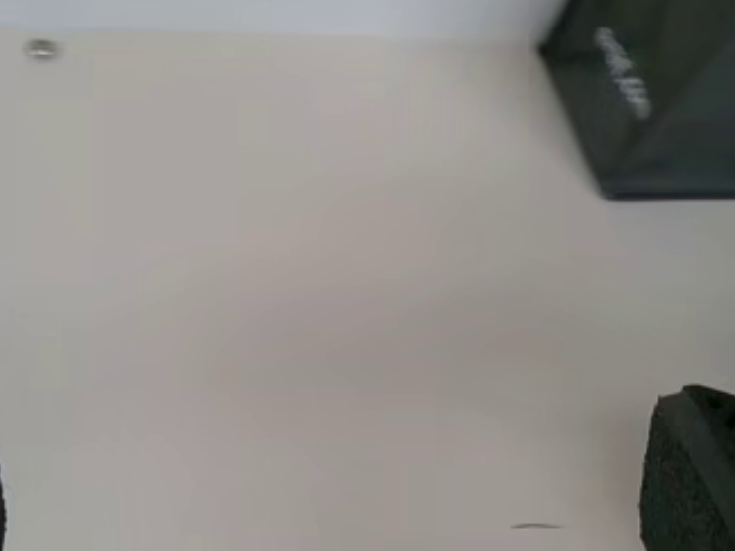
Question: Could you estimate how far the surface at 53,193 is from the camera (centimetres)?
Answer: 43.9 centimeters

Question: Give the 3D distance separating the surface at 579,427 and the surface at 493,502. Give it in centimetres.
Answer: 6.7 centimeters

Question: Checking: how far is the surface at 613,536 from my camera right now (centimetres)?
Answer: 41.7 centimeters

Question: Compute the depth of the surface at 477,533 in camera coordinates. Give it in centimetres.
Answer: 39.9 centimeters

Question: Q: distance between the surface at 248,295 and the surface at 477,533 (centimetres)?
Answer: 15.8 centimeters

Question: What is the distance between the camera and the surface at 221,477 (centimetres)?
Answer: 38.3 centimeters

